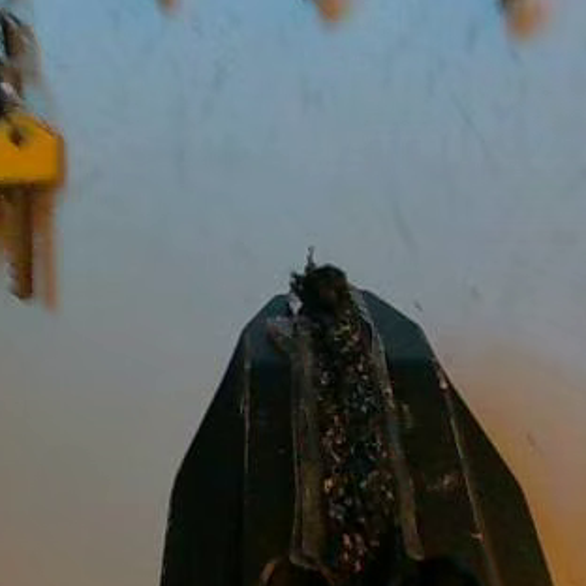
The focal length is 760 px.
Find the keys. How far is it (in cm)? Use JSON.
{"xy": [2, 168], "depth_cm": 18.5}
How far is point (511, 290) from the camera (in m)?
0.150
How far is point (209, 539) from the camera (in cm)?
7.0
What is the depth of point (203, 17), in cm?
16.5
